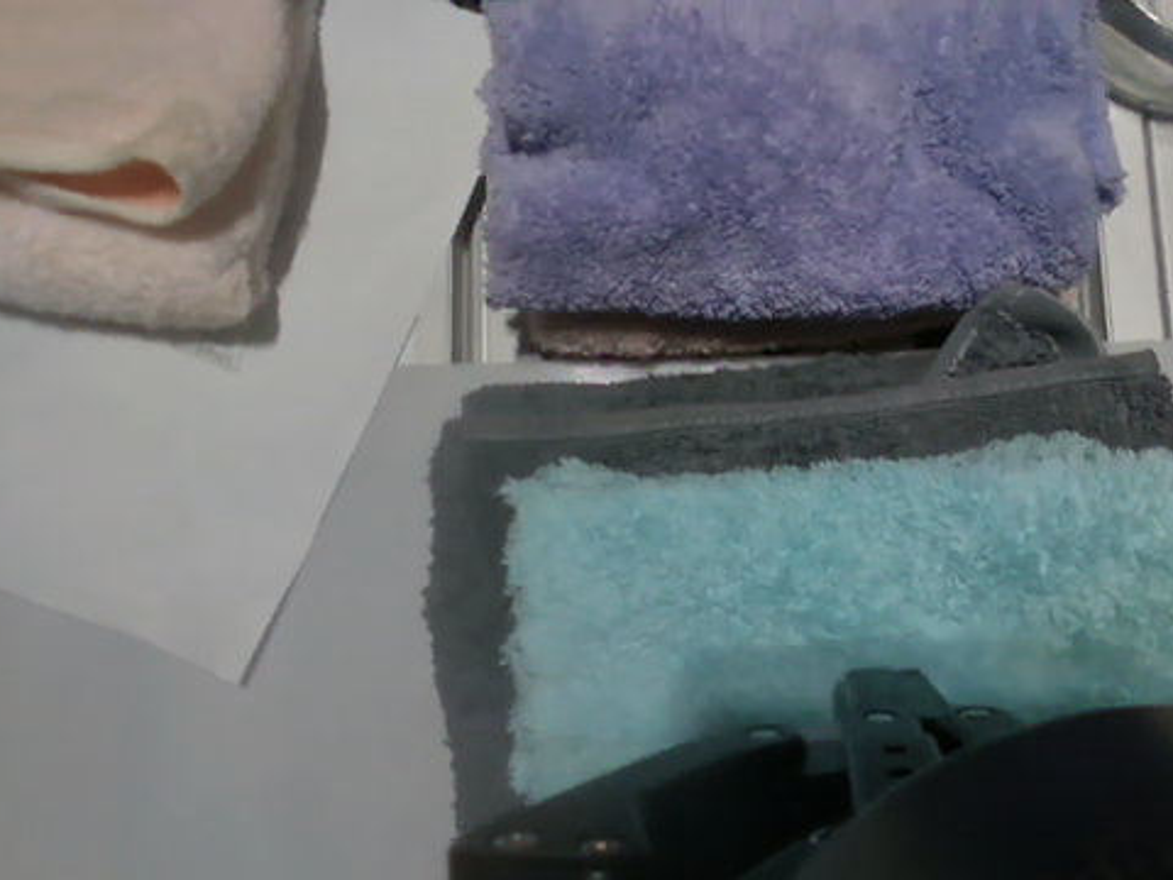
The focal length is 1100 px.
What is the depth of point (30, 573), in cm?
31.4
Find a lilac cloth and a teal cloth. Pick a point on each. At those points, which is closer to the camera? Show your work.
Lilac cloth: pixel (768, 157), depth ≈ 26.3 cm
Teal cloth: pixel (990, 565), depth ≈ 23.2 cm
Depths: 23.2 < 26.3
Closer: teal cloth
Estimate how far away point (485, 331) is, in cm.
32.7
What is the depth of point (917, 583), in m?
0.234
